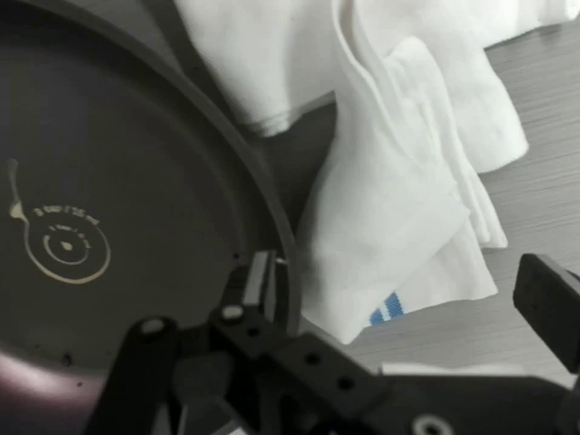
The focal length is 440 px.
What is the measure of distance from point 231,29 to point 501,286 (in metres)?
0.237

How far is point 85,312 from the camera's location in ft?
1.107

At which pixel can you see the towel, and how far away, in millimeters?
(388, 199), 248 millimeters

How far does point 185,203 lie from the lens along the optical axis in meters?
0.291

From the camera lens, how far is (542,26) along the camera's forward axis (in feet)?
0.744

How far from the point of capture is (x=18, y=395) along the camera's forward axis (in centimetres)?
35.5

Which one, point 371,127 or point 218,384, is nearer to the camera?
point 218,384

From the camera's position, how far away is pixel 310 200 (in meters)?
0.274

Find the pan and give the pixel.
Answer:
(153, 151)

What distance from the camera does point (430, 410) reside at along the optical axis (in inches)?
2.94

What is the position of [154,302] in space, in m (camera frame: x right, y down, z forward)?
(-0.099, 0.062, 0.329)

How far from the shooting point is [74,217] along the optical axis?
300 millimetres

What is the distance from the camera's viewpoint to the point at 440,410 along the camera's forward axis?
7.5cm

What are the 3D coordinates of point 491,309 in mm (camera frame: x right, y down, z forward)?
(143, 66, 309)

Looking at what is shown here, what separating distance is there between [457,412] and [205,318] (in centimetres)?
26.9

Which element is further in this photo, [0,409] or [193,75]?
[0,409]

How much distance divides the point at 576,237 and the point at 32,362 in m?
0.411

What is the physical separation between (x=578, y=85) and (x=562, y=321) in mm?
170
